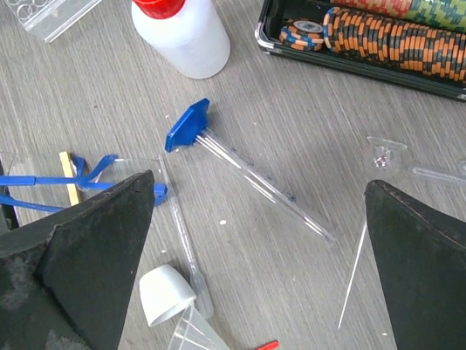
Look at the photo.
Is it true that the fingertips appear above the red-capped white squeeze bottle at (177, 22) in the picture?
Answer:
No.
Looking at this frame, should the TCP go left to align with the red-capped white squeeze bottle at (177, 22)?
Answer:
Yes
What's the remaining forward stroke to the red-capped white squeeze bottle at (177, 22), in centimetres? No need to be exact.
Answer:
14 centimetres.
